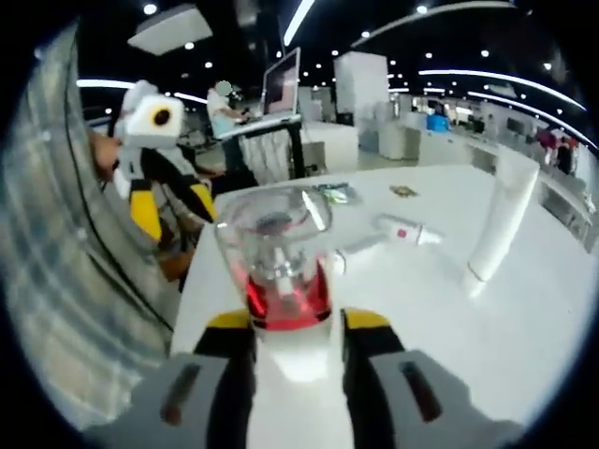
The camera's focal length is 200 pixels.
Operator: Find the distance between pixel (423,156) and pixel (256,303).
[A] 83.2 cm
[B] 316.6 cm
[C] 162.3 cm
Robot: [B] 316.6 cm
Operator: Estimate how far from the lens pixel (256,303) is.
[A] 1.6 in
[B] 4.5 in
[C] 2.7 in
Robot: [C] 2.7 in
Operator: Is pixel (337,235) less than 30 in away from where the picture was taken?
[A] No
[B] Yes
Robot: [B] Yes
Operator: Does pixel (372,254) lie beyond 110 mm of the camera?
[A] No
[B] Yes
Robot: [B] Yes
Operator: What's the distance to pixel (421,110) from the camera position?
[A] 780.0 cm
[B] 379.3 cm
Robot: [B] 379.3 cm
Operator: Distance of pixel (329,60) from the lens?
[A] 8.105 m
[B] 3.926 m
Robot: [B] 3.926 m
